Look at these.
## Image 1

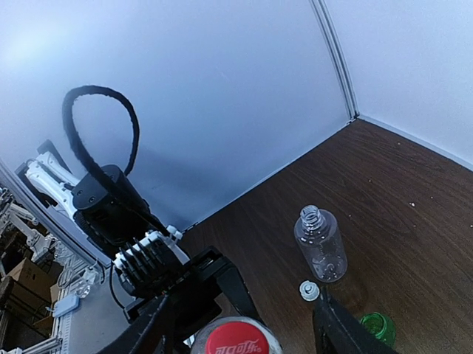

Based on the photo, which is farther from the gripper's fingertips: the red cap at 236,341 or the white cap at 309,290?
the white cap
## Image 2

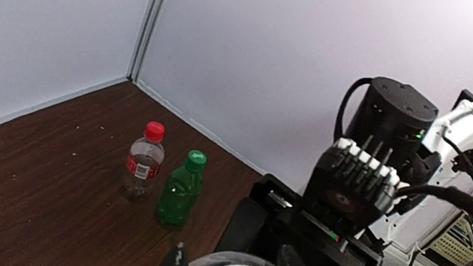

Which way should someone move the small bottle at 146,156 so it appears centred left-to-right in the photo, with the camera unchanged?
right
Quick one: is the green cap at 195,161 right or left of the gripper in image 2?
left
